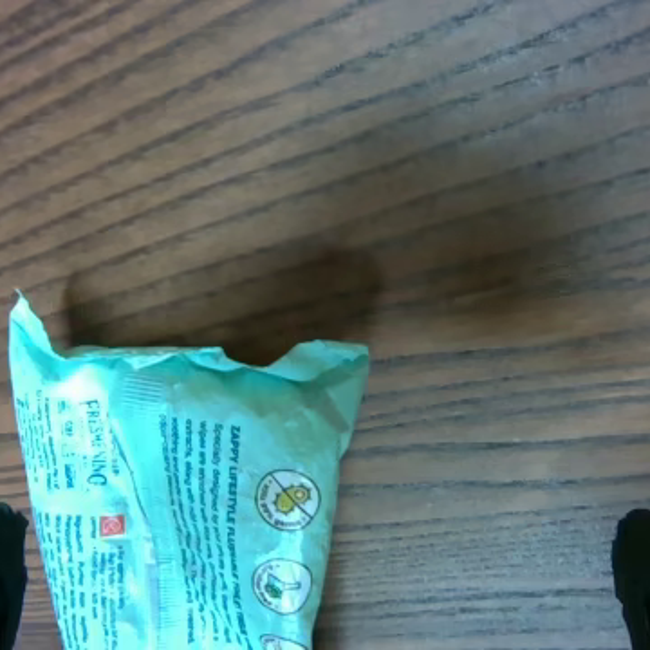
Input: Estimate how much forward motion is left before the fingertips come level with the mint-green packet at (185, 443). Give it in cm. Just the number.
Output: 2.5
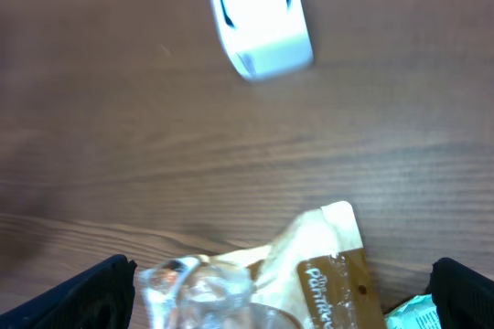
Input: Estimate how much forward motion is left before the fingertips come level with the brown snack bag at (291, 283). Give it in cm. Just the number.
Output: 12.2
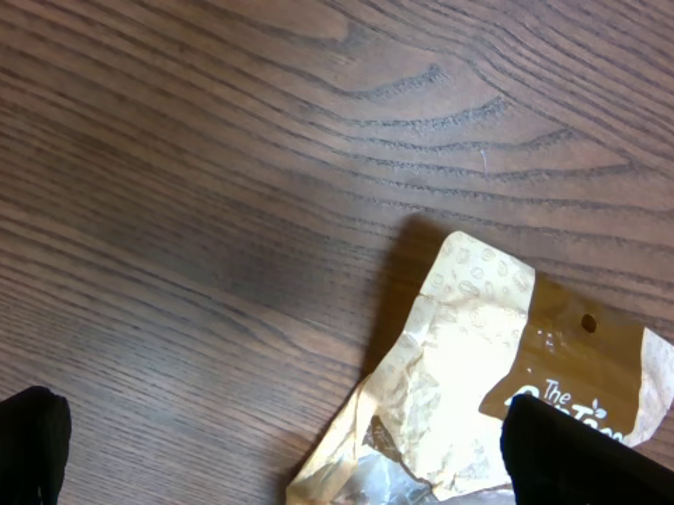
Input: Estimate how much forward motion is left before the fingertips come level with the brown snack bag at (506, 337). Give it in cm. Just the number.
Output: 7.0
